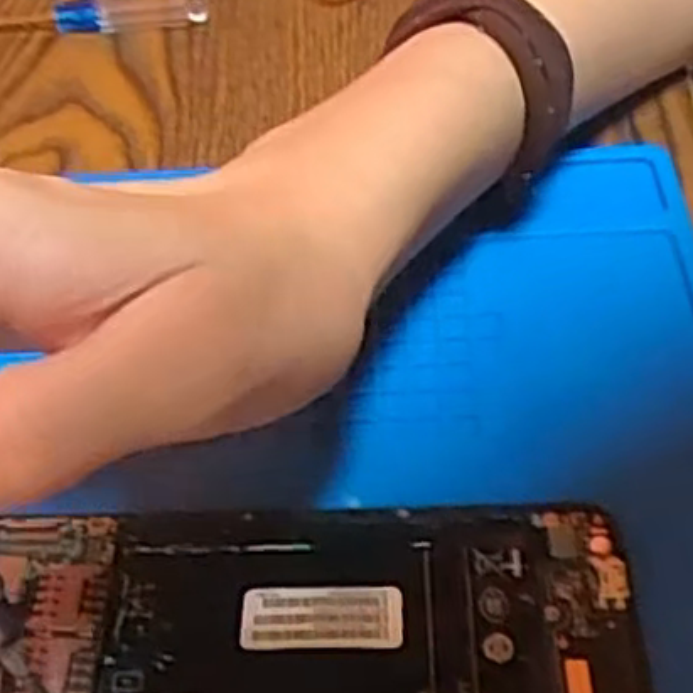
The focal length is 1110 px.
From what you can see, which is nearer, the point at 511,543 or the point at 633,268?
the point at 511,543

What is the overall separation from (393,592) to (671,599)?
5.3 cm

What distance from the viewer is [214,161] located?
1.059ft

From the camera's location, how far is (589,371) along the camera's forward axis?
0.259 metres

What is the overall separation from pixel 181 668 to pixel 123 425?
0.071 meters

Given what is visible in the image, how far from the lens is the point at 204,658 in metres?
0.212

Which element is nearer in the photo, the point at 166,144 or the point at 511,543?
the point at 511,543

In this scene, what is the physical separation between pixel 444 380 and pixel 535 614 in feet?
0.211

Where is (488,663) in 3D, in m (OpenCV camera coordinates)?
(0.026, 0.057, 0.208)

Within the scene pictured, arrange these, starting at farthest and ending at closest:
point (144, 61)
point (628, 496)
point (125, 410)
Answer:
point (144, 61)
point (628, 496)
point (125, 410)

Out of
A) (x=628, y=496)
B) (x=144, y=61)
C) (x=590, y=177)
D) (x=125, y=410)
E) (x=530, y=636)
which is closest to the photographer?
(x=125, y=410)

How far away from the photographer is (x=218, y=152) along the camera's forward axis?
1.064 feet

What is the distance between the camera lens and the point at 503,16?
9.94 inches

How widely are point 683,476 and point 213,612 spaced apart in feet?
0.332

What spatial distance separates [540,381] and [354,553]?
2.51 inches

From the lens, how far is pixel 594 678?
204 mm

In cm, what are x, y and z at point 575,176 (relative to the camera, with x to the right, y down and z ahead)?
(6.4, -4.7, 30.6)

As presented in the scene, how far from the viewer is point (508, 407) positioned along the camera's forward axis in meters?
0.253

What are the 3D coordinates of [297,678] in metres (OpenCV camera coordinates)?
(-0.009, 0.061, 0.209)

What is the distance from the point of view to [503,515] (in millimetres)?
227

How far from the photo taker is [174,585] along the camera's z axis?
222 mm

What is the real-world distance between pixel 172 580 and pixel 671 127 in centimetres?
19.6

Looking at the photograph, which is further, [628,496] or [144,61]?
[144,61]
